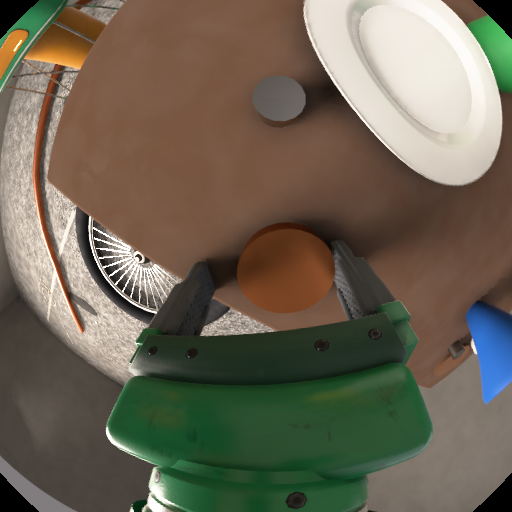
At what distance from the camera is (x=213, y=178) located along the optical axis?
125mm

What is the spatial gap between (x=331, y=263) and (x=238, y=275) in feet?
0.215

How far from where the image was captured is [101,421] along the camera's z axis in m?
1.549

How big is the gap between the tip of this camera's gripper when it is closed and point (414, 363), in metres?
0.297

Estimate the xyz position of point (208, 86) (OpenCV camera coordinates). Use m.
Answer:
(-0.031, -0.110, 0.096)

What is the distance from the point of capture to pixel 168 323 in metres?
0.093

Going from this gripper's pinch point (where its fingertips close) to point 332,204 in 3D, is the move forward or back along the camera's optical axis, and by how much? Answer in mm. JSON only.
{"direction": "back", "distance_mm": 25}

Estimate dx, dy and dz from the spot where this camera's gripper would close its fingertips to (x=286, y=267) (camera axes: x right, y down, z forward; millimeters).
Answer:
(11, -1, -17)

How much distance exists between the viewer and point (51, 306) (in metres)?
1.543

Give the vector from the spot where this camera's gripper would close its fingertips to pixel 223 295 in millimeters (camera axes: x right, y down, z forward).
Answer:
(-38, 25, 16)

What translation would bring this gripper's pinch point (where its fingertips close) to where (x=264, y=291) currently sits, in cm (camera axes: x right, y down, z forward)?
(-0.4, 1.7, -0.7)

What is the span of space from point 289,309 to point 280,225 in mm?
66

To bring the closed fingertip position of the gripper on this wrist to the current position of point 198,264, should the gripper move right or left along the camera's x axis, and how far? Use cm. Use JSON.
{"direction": "left", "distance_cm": 5.4}

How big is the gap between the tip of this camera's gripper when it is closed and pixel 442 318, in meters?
0.242

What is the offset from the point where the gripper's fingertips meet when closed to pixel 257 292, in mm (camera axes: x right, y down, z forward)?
(-9, 18, -6)

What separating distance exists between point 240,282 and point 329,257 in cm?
6.5

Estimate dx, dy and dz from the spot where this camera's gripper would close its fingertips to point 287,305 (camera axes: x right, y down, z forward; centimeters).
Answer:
(1.4, 2.9, -0.2)

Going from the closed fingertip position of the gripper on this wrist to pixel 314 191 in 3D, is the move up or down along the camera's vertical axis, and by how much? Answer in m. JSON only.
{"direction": "up", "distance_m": 0.051}

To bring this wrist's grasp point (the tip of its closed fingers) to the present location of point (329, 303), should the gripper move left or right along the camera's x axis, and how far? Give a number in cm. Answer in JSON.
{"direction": "right", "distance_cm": 5.4}

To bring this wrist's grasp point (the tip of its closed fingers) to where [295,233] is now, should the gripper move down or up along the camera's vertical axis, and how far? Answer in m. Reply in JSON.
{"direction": "up", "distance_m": 0.023}
